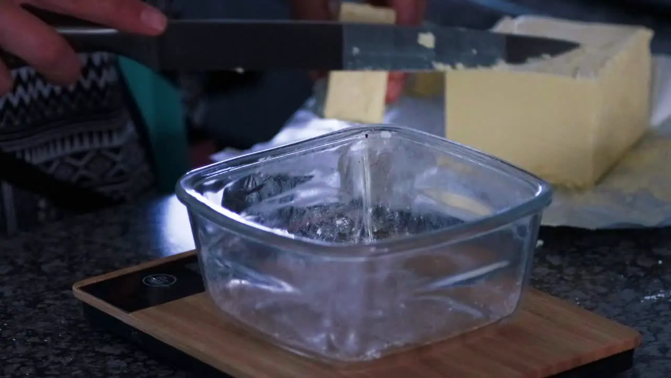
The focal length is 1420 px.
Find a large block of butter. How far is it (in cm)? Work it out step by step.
Position in the image: (558, 101)
Endpoints: (447, 127), (649, 81)
Span in pixels = sqrt((649 - 447)^2 + (127 - 81)^2) = 207 px
True span: about 12.1 cm
Distance = focal length * true span / span in pixels = 1420 * 12.1 / 207 = 83.0 cm
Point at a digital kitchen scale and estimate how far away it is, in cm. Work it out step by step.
Position in the image: (237, 352)
Endpoints: (84, 312), (632, 356)
Span in pixels = sqrt((632 - 84)^2 + (356 - 312)^2) = 550 px
True span: about 23.0 cm
Distance = focal length * true span / span in pixels = 1420 * 23.0 / 550 = 59.4 cm
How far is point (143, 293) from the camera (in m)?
0.64
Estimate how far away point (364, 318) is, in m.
0.57
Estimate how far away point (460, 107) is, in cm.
86.0
